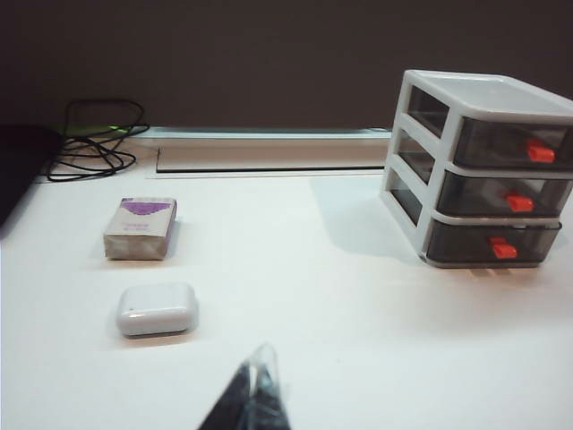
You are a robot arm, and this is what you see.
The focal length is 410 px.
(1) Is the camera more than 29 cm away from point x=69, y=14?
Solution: Yes.
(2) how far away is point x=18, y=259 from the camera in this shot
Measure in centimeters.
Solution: 36.2 cm.
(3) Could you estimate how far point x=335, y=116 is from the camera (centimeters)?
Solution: 69.4 cm.
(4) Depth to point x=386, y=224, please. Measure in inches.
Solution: 18.4 in.
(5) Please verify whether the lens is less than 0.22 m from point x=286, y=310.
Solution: No.
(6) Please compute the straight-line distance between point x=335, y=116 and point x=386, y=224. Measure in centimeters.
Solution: 29.1 cm.
